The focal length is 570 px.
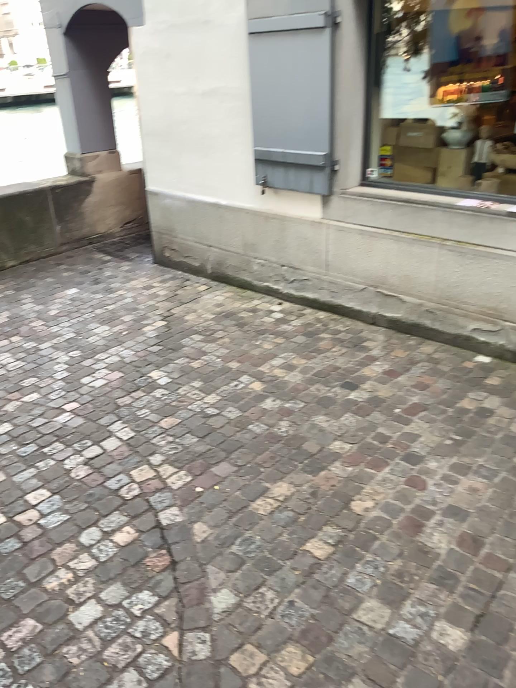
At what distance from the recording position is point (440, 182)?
12.4 feet

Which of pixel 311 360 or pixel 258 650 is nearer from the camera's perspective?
pixel 258 650

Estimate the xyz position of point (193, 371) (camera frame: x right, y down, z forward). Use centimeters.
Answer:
(-38, 21, 345)

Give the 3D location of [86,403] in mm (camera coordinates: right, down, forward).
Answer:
(-947, 369, 3166)

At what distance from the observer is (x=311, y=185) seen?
12.5ft

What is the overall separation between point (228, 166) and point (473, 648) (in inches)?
141

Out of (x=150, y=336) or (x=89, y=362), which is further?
(x=150, y=336)

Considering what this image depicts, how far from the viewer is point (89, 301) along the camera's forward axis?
4.67 metres

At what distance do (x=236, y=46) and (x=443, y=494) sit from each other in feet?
10.5

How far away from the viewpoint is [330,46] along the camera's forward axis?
3369 mm

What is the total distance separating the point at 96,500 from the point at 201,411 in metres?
0.79

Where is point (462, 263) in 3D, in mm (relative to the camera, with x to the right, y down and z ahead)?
(1181, -420, 3285)

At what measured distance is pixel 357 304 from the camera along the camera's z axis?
3.92 m

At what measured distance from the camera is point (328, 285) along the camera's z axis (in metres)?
4.03

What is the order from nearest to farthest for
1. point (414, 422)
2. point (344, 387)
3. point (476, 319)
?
point (414, 422) → point (344, 387) → point (476, 319)

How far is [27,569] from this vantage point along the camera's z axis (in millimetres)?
2039

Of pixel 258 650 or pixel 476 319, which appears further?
pixel 476 319

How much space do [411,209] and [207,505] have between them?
2.16m

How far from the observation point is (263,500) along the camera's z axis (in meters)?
2.32

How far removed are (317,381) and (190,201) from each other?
2.25 metres

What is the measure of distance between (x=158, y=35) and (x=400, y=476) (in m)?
3.85

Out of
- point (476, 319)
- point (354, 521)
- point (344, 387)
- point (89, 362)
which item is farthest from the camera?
point (89, 362)

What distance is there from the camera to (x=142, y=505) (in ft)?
7.66
